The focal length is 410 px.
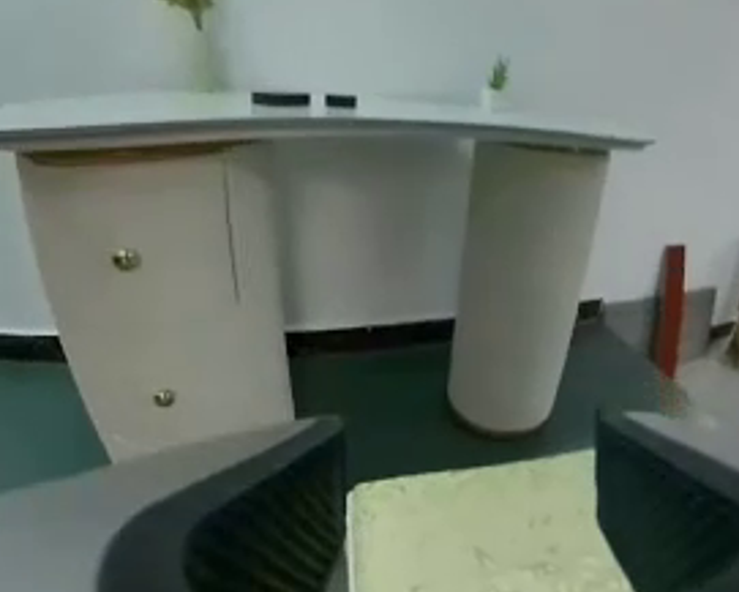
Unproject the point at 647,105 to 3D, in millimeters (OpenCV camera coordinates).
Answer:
(880, -607, 1026)

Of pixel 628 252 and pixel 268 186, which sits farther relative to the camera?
pixel 628 252

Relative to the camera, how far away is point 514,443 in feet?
3.233

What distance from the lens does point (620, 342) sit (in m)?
1.308

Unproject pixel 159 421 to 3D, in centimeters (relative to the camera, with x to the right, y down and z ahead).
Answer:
(-33.3, 20.0, 64.6)

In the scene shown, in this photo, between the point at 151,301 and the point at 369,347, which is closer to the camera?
the point at 151,301

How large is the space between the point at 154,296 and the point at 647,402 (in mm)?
1249

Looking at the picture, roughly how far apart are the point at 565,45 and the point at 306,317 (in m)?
1.093

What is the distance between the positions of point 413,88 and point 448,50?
136 millimetres

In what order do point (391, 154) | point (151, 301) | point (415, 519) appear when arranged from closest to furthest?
point (415, 519) < point (151, 301) < point (391, 154)

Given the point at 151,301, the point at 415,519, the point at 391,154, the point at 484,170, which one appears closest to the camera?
the point at 415,519

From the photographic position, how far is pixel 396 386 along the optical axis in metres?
1.183

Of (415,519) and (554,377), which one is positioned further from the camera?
(554,377)

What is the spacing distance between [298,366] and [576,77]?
1187 millimetres

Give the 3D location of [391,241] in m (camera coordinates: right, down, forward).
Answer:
(0.059, -0.153, 1.164)

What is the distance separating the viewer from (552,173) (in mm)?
648

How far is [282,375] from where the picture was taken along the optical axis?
0.838 metres

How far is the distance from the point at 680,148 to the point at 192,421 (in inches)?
63.29

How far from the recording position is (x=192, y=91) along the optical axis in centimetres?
81.8

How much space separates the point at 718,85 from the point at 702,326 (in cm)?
110.2

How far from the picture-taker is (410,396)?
3.770ft

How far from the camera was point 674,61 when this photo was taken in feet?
3.142

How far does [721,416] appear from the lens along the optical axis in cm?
122.1
